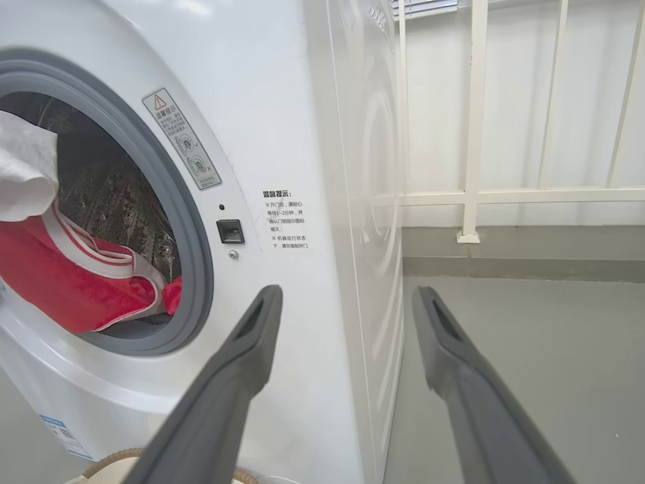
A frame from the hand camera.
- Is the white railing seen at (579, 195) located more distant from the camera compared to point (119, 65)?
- yep
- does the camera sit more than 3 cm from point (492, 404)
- yep
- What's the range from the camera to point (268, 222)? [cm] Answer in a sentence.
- From the viewpoint of this photo, point (268, 222) is 26.0 cm away.
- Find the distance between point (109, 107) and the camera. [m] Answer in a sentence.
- The distance from the camera to point (109, 107) is 0.284 m.
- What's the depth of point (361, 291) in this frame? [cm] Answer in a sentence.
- Point (361, 291) appears at a camera distance of 33.5 cm.
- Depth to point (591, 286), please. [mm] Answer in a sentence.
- In camera coordinates, point (591, 286) has a depth of 933 mm.
